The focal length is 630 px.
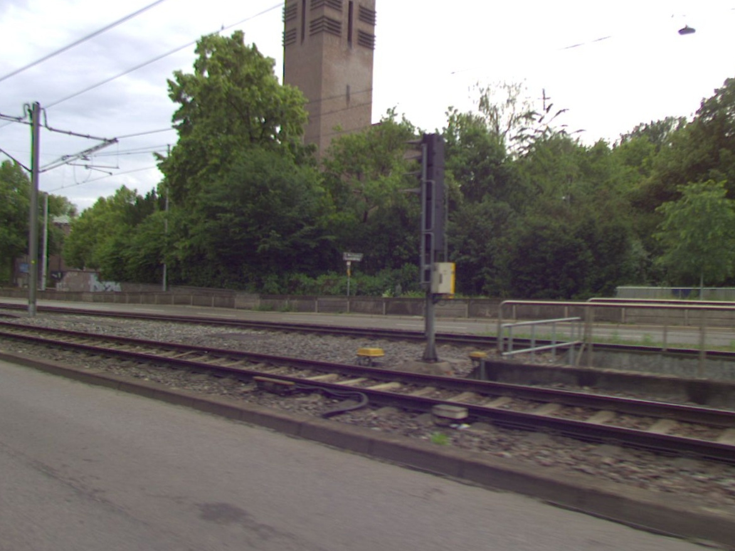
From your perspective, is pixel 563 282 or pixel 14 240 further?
pixel 14 240

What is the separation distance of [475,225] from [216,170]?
16847mm

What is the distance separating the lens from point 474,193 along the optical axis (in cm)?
4265

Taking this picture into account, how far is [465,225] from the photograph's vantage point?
34.3 m

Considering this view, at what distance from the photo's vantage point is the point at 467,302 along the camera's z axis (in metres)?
32.1

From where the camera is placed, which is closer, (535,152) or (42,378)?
(42,378)

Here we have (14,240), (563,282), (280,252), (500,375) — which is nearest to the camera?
(500,375)

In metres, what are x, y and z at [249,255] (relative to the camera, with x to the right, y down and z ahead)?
(-6.59, -1.12, 35.78)

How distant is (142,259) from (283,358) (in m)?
35.5

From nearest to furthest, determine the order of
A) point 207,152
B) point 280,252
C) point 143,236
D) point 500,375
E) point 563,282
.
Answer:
point 500,375
point 563,282
point 280,252
point 207,152
point 143,236

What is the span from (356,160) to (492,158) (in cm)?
939

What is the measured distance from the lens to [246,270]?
3629cm

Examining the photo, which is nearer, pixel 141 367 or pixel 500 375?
pixel 500 375

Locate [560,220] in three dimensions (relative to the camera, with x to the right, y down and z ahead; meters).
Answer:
(8.39, -2.31, 26.78)

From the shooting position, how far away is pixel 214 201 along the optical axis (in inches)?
1399

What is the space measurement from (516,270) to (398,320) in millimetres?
5610

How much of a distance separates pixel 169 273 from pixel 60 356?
3115 centimetres

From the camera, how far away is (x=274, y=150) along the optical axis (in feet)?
130

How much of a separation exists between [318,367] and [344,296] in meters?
24.7

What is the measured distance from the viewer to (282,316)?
32.0 metres

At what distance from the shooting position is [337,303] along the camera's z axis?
99.3 feet

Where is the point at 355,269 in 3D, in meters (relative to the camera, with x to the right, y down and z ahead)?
(-0.74, -0.40, 39.51)

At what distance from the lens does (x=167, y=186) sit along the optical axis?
43584mm
